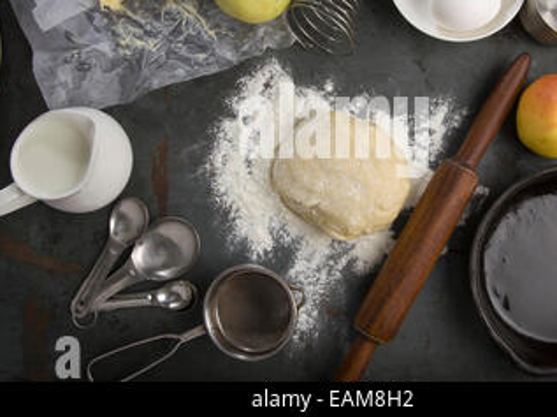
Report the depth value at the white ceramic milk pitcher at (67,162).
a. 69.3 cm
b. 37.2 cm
a
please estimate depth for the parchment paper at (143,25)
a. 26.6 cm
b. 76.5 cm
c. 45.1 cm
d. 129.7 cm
b
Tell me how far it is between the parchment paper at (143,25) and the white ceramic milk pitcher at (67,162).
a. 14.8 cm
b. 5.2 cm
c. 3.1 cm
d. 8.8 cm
a
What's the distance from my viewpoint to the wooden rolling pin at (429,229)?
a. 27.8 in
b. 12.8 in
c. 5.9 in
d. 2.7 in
a
